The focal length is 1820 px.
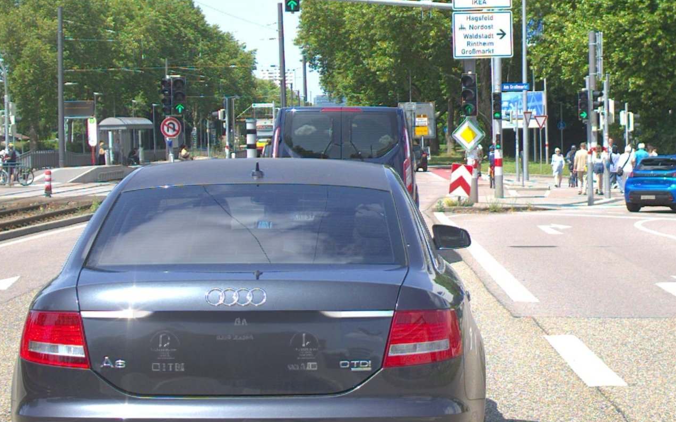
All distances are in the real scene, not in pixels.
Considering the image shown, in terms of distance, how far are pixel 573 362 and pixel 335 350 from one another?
6.47 meters

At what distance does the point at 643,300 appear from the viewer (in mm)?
17633

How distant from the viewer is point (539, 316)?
15941 mm

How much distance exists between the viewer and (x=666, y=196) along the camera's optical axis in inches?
1736

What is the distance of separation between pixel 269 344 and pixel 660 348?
7798mm

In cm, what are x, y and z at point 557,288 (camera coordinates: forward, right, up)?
(1895, 229, -80)

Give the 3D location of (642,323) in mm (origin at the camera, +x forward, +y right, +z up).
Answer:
(15438, 2590, -954)

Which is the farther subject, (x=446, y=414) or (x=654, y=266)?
(x=654, y=266)

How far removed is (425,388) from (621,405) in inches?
174

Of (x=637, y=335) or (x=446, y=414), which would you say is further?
(x=637, y=335)

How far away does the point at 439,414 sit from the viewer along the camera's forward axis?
247 inches

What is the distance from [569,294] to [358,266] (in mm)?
11984

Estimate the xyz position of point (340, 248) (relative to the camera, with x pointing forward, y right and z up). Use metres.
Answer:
(7.23, 0.01, -0.15)

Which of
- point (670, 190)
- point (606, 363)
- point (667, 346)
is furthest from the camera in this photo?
point (670, 190)

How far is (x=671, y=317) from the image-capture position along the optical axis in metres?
15.9

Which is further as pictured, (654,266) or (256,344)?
(654,266)

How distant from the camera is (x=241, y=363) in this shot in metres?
6.27

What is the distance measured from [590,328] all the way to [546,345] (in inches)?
55.2

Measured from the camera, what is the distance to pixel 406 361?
625 cm

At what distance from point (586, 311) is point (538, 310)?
1.43ft

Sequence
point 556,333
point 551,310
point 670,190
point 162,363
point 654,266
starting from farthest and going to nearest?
point 670,190
point 654,266
point 551,310
point 556,333
point 162,363

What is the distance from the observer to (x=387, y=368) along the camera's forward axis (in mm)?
6251

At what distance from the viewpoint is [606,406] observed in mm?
10465
